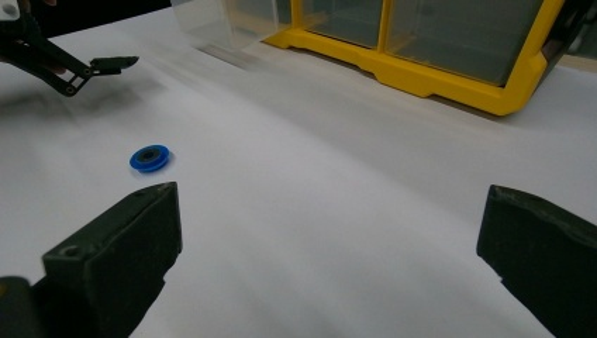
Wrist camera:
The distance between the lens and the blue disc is 23.6 cm.
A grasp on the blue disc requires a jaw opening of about 2.8 cm.
